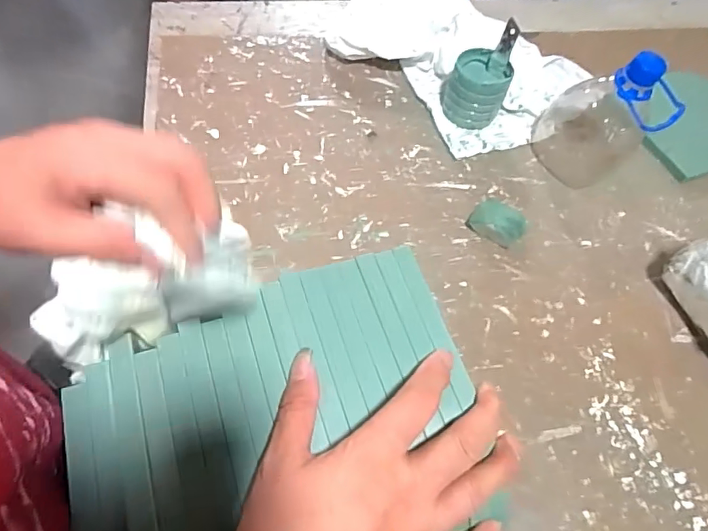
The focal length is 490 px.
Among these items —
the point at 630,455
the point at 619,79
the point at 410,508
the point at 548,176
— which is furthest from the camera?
the point at 548,176

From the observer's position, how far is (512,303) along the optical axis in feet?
1.548

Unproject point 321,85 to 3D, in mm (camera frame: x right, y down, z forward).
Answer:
(-40, -223, 602)

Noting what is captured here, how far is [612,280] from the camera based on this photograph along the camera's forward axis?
1.626 feet

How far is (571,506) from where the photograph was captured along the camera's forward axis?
0.387 m

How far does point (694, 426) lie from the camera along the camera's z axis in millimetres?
427

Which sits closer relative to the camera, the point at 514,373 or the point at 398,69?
the point at 514,373

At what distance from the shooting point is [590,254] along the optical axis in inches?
20.12

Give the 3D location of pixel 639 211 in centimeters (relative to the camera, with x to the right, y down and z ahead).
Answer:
(32.0, -6.1, 54.7)

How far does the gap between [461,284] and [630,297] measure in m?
0.172

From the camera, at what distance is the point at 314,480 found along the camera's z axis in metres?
0.215

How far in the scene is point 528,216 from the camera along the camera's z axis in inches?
20.80

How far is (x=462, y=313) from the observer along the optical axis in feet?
1.513

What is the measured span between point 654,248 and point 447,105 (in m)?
0.277

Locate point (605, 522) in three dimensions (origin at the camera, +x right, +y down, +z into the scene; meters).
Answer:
(0.198, 0.203, 0.384)

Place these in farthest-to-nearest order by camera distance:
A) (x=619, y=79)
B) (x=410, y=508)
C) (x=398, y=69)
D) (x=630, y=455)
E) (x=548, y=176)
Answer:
(x=398, y=69) → (x=548, y=176) → (x=619, y=79) → (x=630, y=455) → (x=410, y=508)

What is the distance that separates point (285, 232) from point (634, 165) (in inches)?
15.83

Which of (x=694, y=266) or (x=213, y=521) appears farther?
(x=694, y=266)

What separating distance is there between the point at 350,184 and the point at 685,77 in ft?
1.546

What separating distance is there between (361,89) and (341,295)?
15.53 inches

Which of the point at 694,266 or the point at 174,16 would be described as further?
the point at 174,16

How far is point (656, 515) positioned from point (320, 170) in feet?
1.435

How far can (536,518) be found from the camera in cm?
38.0
